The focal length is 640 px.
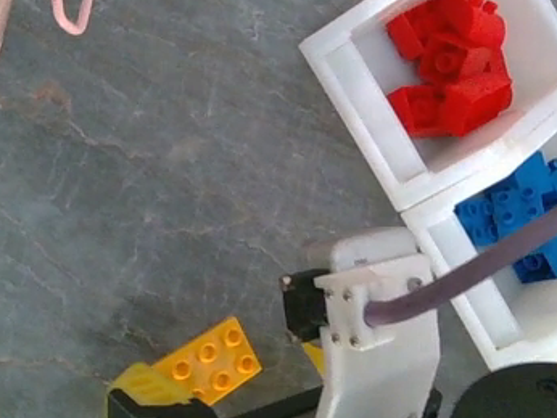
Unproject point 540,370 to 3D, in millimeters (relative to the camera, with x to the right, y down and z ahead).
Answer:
(68, 42, 164)

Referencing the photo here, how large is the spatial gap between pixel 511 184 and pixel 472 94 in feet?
0.260

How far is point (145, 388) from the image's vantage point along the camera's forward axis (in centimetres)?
26.7

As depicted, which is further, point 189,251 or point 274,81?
point 274,81

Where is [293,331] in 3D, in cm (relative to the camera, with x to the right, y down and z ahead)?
(0.6, 4.4, 22.7)

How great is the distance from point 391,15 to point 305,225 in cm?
15.8

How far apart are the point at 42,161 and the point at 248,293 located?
12.9 cm

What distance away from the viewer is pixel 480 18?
1.389 feet

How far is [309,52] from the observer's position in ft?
1.244

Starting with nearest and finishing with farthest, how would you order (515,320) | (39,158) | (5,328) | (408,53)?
(5,328)
(39,158)
(515,320)
(408,53)

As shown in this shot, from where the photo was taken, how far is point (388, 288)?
210 millimetres

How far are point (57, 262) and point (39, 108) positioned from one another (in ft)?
0.259

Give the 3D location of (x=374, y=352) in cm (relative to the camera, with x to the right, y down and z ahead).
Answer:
(3.2, 4.8, 21.2)

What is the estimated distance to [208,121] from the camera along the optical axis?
1.205 feet

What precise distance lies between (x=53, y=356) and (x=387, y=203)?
0.227 metres

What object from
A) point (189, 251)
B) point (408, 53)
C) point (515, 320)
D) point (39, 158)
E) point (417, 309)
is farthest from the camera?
point (408, 53)

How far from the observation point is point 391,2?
1.187 ft

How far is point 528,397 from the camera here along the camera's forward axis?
0.509ft

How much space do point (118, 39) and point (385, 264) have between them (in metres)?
0.217

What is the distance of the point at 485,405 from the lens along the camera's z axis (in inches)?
6.07

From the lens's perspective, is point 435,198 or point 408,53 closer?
point 435,198

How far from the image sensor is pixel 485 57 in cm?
43.4

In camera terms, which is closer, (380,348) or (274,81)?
(380,348)
